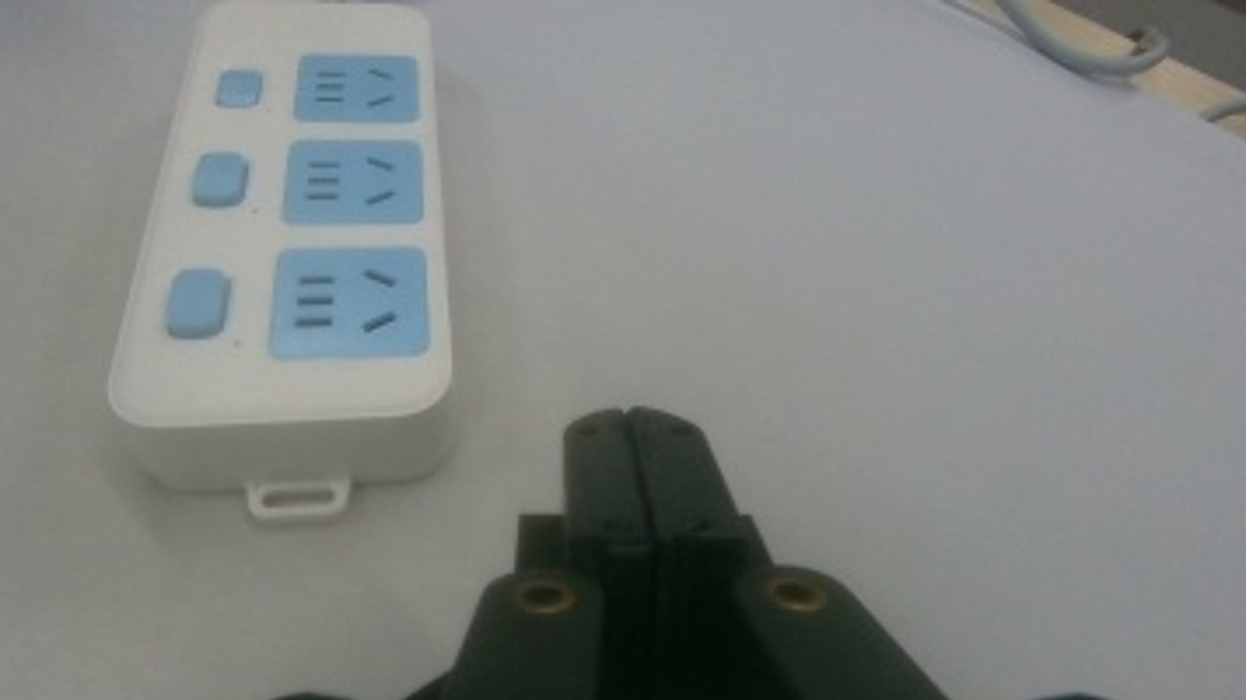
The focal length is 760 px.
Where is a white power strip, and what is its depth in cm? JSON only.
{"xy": [278, 390], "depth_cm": 15.8}
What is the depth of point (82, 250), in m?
0.210
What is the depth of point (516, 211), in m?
0.239
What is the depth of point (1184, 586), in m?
0.190
